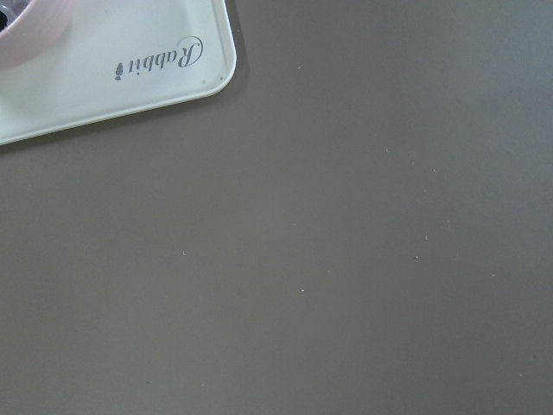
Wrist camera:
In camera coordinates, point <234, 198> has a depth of 37.2 centimeters.
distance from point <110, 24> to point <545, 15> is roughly 40.8 centimeters
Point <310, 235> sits 36.9 centimeters from the camera.
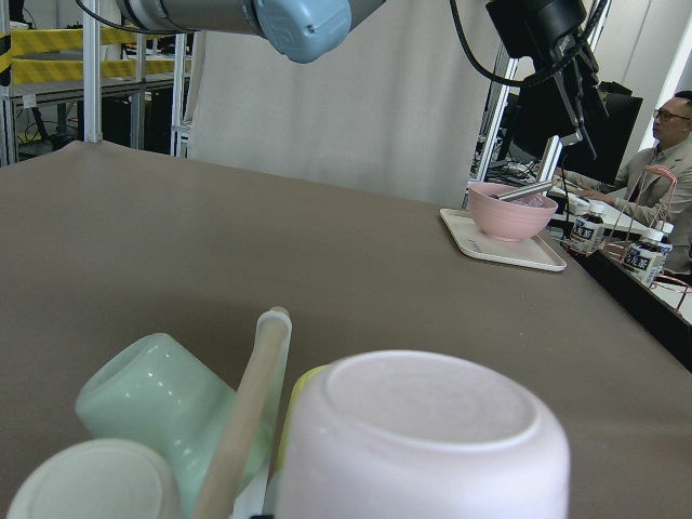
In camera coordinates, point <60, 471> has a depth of 18.2 centimeters.
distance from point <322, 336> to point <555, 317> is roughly 39.9 centimeters
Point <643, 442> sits 52.7 centimeters from the camera.
